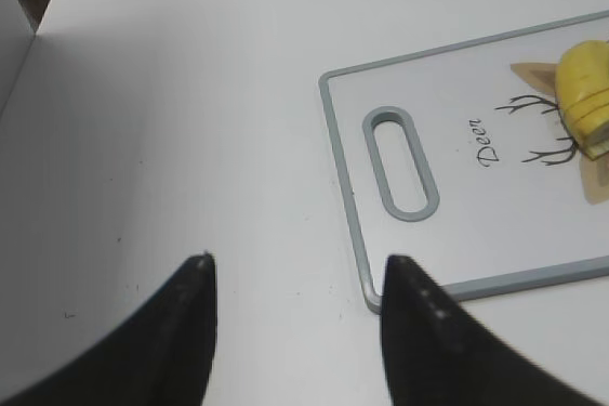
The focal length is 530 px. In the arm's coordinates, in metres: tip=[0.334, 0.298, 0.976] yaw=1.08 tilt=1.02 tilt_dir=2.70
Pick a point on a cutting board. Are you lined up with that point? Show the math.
Cutting board: at (459, 236)
Spot straight below the gripper: below the picture
Error right in the picture: about 0.095 m
Error up in the picture: about 0.126 m
Picture right, in the arm's axes = (cos(yaw), sin(yaw)) = (cos(1.08), sin(1.08)) = (0.471, 0.882)
Picture up, in the arm's axes = (-sin(yaw), cos(yaw)) = (-0.882, 0.471)
Move = error right * picture right + error up * picture up = 0.095 * (0.471, 0.882) + 0.126 * (-0.882, 0.471) = (-0.066, 0.143) m
Target = tip + move = (0.334, 0.298) + (-0.066, 0.143) = (0.268, 0.441) m
Length of the move = sqrt((-0.066)^2 + 0.143^2) = 0.157 m
Lined up (within 0.02 m)? 0.157 >= 0.02, so no
